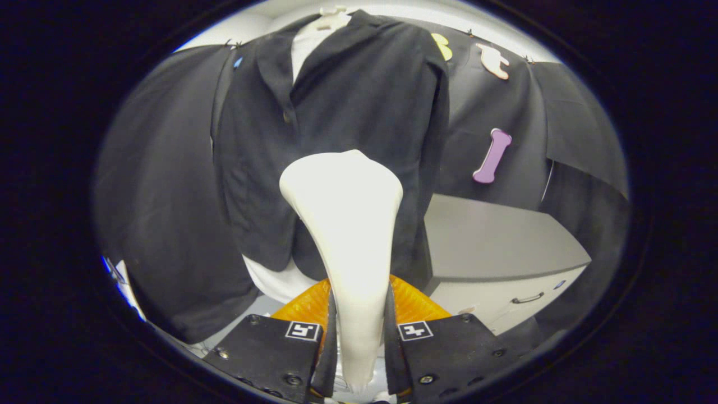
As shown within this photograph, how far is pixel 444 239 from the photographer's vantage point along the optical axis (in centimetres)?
26.1

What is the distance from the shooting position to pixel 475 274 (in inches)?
7.26

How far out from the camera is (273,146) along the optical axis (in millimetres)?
229

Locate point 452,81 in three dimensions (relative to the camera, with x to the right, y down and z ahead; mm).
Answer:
(363, -580, 497)

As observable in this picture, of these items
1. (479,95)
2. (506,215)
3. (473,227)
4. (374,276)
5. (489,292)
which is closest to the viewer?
(374,276)

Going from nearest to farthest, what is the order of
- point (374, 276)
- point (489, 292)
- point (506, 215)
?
point (374, 276) < point (489, 292) < point (506, 215)

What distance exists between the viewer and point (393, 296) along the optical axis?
0.104 m

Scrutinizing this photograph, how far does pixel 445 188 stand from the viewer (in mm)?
732

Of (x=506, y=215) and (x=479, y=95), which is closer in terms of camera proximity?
(x=506, y=215)

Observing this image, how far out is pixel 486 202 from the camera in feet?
2.428

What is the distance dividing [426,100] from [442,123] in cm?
4.9

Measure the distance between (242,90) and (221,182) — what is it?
7.82 inches

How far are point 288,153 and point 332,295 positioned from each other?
0.702 ft

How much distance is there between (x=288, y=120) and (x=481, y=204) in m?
0.503

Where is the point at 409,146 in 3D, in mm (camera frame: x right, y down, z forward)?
(59, -86, 219)

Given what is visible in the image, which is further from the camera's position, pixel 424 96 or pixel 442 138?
pixel 442 138

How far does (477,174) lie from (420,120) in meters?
0.650

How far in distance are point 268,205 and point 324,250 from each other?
19.2cm

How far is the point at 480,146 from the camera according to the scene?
62.0cm

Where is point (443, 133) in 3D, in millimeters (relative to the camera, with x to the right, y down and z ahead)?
(119, -123, 234)

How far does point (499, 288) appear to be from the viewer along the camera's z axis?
186 millimetres

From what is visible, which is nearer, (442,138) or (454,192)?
(442,138)

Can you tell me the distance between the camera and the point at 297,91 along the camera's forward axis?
0.632 feet
